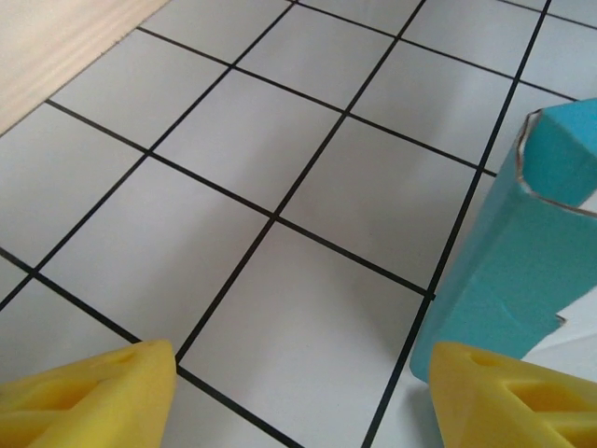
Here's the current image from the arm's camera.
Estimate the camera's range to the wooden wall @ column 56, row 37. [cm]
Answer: 25.8 centimeters
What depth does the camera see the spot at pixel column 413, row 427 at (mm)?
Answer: 173 millimeters
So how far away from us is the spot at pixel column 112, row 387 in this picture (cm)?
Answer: 6.8 centimeters
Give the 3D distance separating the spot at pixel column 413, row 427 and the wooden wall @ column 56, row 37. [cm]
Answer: 33.2 centimeters
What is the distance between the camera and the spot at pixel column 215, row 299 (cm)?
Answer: 20.2 centimeters
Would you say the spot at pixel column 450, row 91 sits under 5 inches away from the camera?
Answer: nope
